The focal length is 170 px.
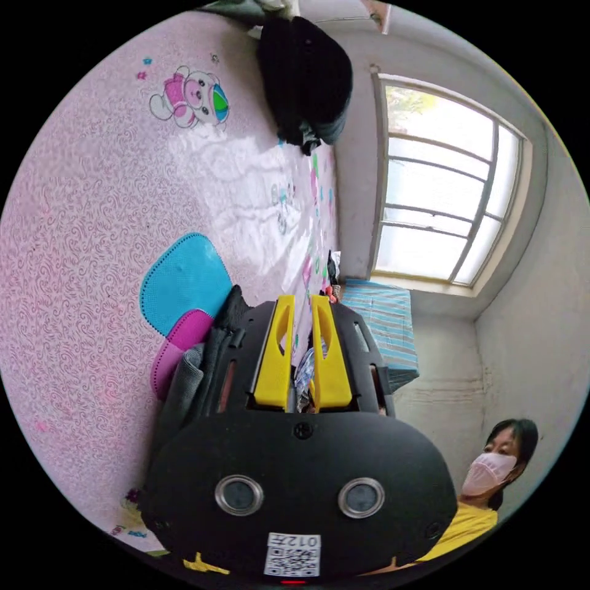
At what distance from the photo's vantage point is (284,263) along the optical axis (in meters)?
0.496

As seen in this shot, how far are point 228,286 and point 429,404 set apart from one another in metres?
3.242

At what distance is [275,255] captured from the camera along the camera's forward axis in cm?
42.9

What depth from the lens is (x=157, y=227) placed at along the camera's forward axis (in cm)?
13.4

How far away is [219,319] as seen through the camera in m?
0.245

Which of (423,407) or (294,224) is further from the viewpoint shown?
(423,407)

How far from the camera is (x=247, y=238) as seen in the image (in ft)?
0.992

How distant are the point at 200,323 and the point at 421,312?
12.509 ft

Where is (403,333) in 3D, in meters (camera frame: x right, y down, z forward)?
(1.426, 0.447, 2.033)

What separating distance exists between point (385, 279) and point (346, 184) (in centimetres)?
179.5

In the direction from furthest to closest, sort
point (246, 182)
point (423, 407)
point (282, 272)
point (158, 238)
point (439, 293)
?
point (439, 293), point (423, 407), point (282, 272), point (246, 182), point (158, 238)

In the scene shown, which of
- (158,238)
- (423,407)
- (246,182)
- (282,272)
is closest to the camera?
(158,238)

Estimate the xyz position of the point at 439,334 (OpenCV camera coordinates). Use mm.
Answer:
(2751, 656, 2610)

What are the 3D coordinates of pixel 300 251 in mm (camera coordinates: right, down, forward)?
(14, -189, 650)

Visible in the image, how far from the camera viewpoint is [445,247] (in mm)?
2033

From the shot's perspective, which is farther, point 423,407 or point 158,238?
point 423,407

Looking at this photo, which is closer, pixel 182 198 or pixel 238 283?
pixel 182 198

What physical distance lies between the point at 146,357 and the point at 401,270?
334.5cm

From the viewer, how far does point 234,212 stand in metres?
0.254

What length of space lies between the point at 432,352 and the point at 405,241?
2017 millimetres

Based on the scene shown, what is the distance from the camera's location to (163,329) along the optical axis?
157 millimetres

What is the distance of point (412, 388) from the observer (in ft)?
7.190

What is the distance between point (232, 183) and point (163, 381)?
299mm
